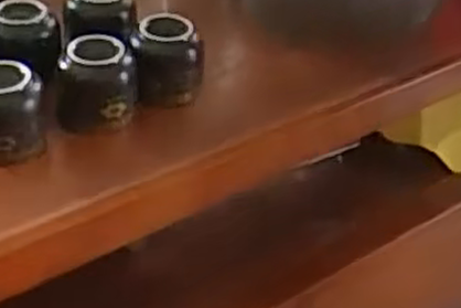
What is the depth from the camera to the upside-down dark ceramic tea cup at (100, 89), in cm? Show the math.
Edges: (96, 33), (96, 131)
Physical size across the line of sight ≈ 6.4 cm
Size in pixels = 131 - 33 = 98 px
Focal length ≈ 840 px
Distance = focal length · physical size / size in pixels = 840 · 6.4 / 98 = 54.9 cm
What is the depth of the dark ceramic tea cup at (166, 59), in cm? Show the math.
Edges: (166, 12), (166, 107)
Physical size across the line of sight ≈ 6.6 cm
Size in pixels = 107 - 12 = 95 px
Distance = focal length · physical size / size in pixels = 840 · 6.6 / 95 = 58.4 cm
